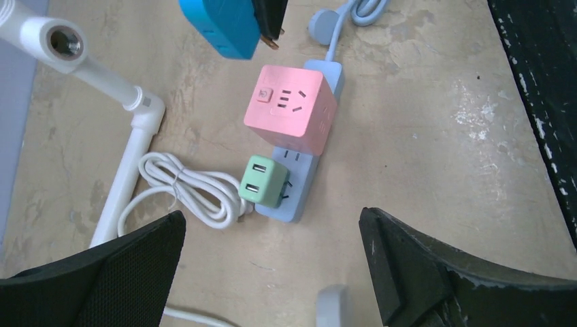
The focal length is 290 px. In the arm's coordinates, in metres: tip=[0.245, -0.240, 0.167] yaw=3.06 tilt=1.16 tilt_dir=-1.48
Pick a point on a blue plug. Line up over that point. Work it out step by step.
Blue plug: pixel (223, 20)
Where the gripper would land: (339, 232)
Error right in the picture ≈ -0.017 m
Error up in the picture ≈ 0.095 m
Picture right, in the arm's axes = (cos(yaw), sin(yaw)) = (cos(3.06), sin(3.06)) = (-0.997, 0.082)
Picture up, in the arm's axes = (-sin(yaw), cos(yaw)) = (-0.082, -0.997)
Move = error right × picture right + error up × picture up = -0.017 × (-0.997, 0.082) + 0.095 × (-0.082, -0.997) = (0.009, -0.096) m
New position = tip + move = (0.245, -0.240) + (0.009, -0.096) = (0.254, -0.336) m
Length of the move = √(0.009² + (-0.096)²) = 0.096 m
Lined up before the move (within 0.02 m)? 0.096 ≥ 0.02, so no
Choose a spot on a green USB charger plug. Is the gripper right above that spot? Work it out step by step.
Green USB charger plug: pixel (265, 177)
Where the gripper would land: (339, 232)
Error right in the picture ≈ -0.046 m
Error up in the picture ≈ 0.041 m
Picture right, in the arm's axes = (cos(yaw), sin(yaw)) = (cos(3.06), sin(3.06)) = (-0.997, 0.082)
Picture up, in the arm's axes = (-sin(yaw), cos(yaw)) = (-0.082, -0.997)
Move = error right × picture right + error up × picture up = -0.046 × (-0.997, 0.082) + 0.041 × (-0.082, -0.997) = (0.042, -0.045) m
New position = tip + move = (0.245, -0.240) + (0.042, -0.045) = (0.287, -0.285) m
Length of the move = √(0.042² + (-0.045)²) = 0.062 m
Lined up (within 0.02 m)? 0.062 ≥ 0.02, so no
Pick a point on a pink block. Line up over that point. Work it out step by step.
Pink block: pixel (291, 110)
Where the gripper would land: (339, 232)
Error right in the picture ≈ -0.018 m
Error up in the picture ≈ 0.093 m
Picture right, in the arm's axes = (cos(yaw), sin(yaw)) = (cos(3.06), sin(3.06)) = (-0.997, 0.082)
Picture up, in the arm's axes = (-sin(yaw), cos(yaw)) = (-0.082, -0.997)
Move = error right × picture right + error up × picture up = -0.018 × (-0.997, 0.082) + 0.093 × (-0.082, -0.997) = (0.010, -0.094) m
New position = tip + move = (0.245, -0.240) + (0.010, -0.094) = (0.255, -0.334) m
Length of the move = √(0.010² + (-0.094)²) = 0.095 m
Lined up before the move (within 0.02 m)? 0.095 ≥ 0.02, so no
